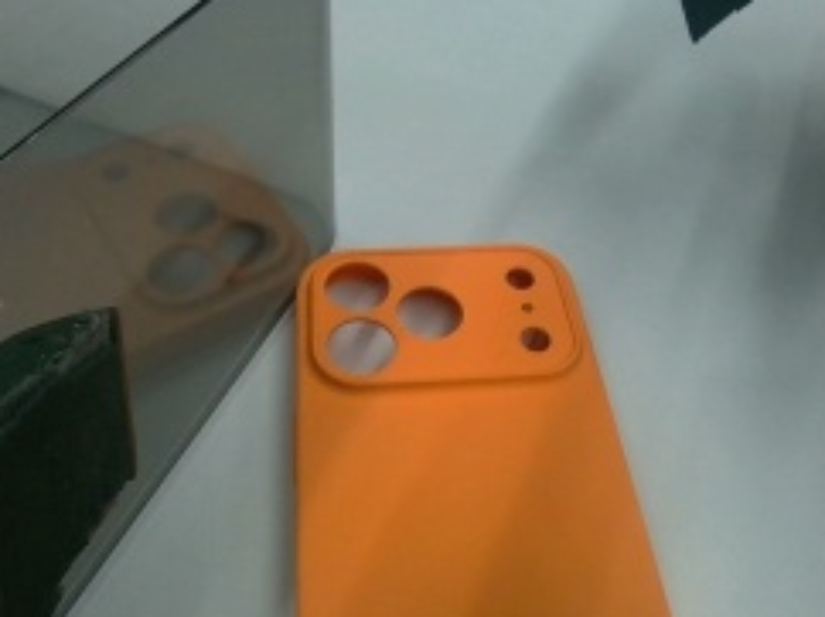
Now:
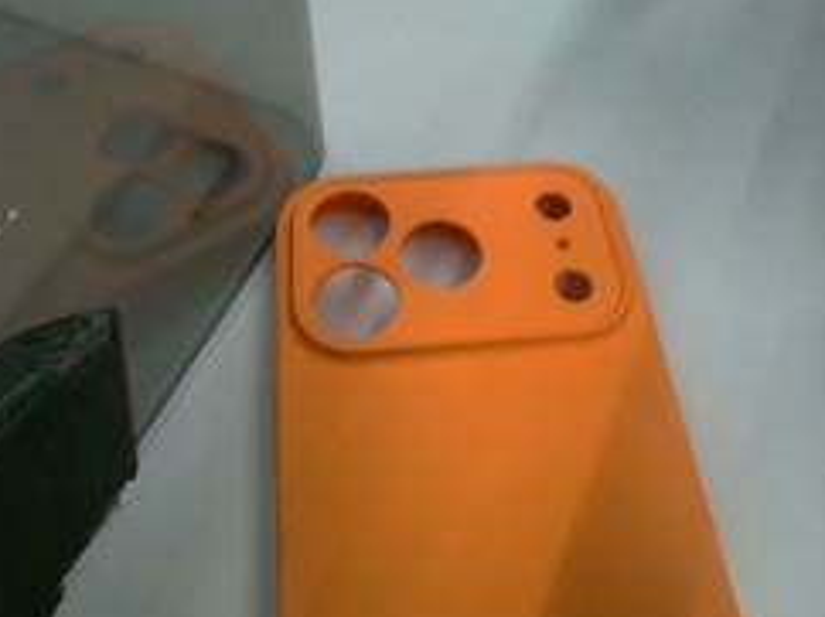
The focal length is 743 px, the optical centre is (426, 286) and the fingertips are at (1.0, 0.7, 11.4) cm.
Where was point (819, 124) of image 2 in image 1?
[739, 223]
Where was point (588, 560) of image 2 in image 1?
[546, 560]
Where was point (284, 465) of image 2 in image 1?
[302, 472]
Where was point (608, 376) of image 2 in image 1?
[562, 409]
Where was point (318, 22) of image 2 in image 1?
[331, 131]
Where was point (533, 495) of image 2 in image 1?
[502, 502]
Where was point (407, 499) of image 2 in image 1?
[401, 501]
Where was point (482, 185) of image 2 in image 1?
[463, 261]
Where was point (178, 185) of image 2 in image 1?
[217, 254]
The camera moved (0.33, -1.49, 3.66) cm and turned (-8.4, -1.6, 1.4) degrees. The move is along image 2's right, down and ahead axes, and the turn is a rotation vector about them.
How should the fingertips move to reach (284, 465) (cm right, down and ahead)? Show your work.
Same point in image 1: (302, 472)
Lens distortion: small
Without the rotation = (302, 472) rotated by (8.4, 1.6, -1.4) degrees = (329, 362)
Parallax in y = 362 - 465 = -103 px
Pixels from centre = 362 - 286 = 76 px
Depth = (focal length · move down - pixels from centre · move ahead) / parallax = (743 · (-1.49) - 76 · 3.66) / (-103) = (-1107.07 - 278.16) / (-103) = -1385.23 / (-103) = 13.4 cm
Right of the camera = (x - centre x) · depth / focal length = (284 - 426) · 13.4 / 743 = -2.6 cm
Down from the camera = (y - centre y) · depth / focal length = (465 - 286) · 13.4 / 743 = 3.2 cm
Offset = (right, down, depth) - fingertips = (-2.6, 3.2, 13.4) - (1.0, 0.7, 11.4) = (-3.6, 2.5, 2.0) cm
Between the fingers? no
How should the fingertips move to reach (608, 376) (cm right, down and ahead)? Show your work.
Same point in image 1: (562, 409)
Lens distortion: small
Without the rotation = (562, 409) rotated by (8.4, 1.6, -1.4) degrees = (583, 296)
Parallax in y = 296 - 376 = -80 px
Pixels from centre = 296 - 286 = 10 px
Depth = (focal length · move down - pixels from centre · move ahead) / parallax = (743 · (-1.49) - 10 · 3.66) / (-80) = (-1107.07 - 36.6) / (-80) = -1143.67 / (-80) = 14.3 cm
Right of the camera = (x - centre x) · depth / focal length = (608 - 426) · 14.3 / 743 = 3.5 cm
Down from the camera = (y - centre y) · depth / focal length = (376 - 286) · 14.3 / 743 = 1.7 cm
Offset = (right, down, depth) - fingertips = (3.5, 1.7, 14.3) - (1.0, 0.7, 11.4) = (2.5, 1.0, 2.9) cm
Between the fingers? no
